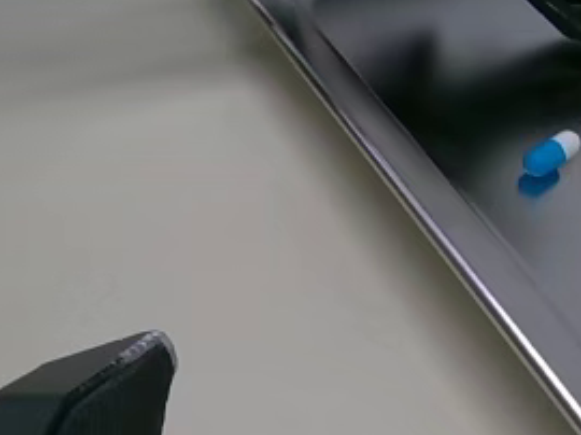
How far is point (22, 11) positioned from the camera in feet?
0.94

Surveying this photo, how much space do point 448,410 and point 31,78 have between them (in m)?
0.16

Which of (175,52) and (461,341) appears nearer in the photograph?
(461,341)

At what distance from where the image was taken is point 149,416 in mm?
93

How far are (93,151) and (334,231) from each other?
0.227 ft

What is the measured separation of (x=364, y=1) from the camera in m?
0.29

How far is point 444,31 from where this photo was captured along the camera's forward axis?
27.9 centimetres

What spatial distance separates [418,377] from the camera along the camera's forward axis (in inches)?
6.61

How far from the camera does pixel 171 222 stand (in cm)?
20.7

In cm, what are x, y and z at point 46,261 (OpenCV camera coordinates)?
(-5.5, 1.1, 19.8)

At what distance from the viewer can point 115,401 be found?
8.3 cm

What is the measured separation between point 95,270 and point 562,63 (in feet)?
0.52

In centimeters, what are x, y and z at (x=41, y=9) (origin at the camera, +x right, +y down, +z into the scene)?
(-7.8, -6.5, 28.6)

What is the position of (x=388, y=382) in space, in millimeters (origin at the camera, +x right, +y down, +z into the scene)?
(20, 34, 167)

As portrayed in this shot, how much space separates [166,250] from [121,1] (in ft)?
0.40

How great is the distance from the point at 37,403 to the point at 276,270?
0.12 m

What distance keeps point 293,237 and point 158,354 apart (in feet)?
0.34

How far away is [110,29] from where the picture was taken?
0.908ft

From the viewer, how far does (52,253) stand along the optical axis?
0.657ft
